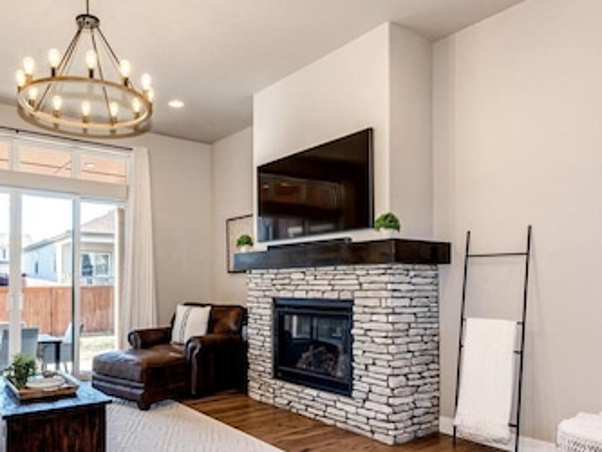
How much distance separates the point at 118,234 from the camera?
5999 mm

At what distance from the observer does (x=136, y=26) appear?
3.92m

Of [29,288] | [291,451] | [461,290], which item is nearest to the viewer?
[291,451]

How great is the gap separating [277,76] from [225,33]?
3.26 feet

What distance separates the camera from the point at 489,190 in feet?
13.4

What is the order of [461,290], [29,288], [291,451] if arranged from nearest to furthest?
[291,451]
[461,290]
[29,288]

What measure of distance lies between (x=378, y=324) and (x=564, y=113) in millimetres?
1897

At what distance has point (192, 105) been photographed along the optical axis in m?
5.65

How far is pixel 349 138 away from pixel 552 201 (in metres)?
1.54

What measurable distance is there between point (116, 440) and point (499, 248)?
326 cm

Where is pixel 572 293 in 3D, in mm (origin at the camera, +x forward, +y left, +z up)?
(3575, -1762, -491)

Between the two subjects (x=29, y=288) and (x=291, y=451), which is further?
(x=29, y=288)

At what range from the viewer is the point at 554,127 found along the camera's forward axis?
3812mm

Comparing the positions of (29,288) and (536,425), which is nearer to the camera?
(536,425)

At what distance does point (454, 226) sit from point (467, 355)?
3.42 ft

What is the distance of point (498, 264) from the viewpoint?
13.0 ft

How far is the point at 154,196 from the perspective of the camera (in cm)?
630

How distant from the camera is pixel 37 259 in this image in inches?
207

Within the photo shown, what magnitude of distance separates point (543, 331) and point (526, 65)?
191 cm

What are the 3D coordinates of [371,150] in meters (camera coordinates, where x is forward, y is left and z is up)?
(4.16, -0.52, 0.57)

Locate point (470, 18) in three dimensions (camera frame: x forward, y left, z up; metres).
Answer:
(4.30, -1.24, 1.55)

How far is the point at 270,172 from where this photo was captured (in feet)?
16.7

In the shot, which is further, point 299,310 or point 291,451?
point 299,310
